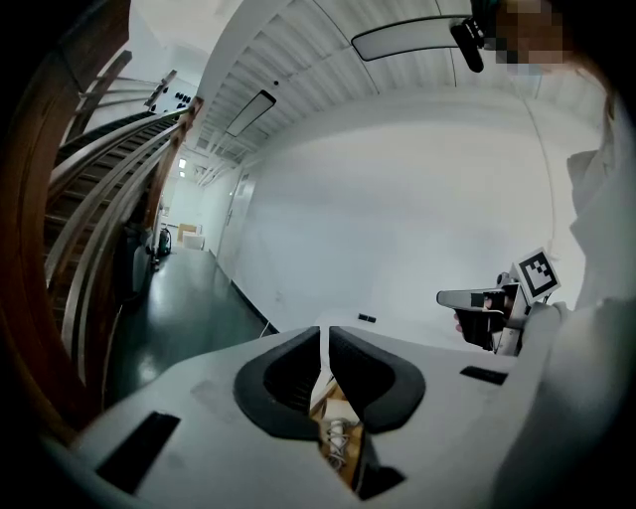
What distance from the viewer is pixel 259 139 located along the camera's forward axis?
2194 mm

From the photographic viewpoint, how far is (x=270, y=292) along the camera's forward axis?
1441 mm

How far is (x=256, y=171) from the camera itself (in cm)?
214.0

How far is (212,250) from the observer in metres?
3.082

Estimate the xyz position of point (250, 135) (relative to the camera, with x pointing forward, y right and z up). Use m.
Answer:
(2.067, -1.213, 2.057)

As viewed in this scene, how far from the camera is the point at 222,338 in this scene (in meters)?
1.044

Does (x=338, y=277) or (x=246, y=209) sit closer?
(x=338, y=277)

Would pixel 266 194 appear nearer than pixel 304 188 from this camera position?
No

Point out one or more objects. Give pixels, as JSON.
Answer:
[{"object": "coiled white cord", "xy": [338, 438]}, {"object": "drawer", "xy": [335, 403]}]

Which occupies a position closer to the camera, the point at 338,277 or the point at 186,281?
the point at 338,277

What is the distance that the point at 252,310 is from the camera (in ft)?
5.292

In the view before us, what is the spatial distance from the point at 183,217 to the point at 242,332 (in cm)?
534.5

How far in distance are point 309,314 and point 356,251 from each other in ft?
1.968

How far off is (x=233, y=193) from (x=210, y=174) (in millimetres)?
2416

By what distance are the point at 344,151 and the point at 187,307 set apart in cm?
212.3

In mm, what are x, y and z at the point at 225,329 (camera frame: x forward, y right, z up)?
(1157, -877, -689)

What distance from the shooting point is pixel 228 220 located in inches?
102.61

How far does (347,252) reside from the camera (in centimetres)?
99.4
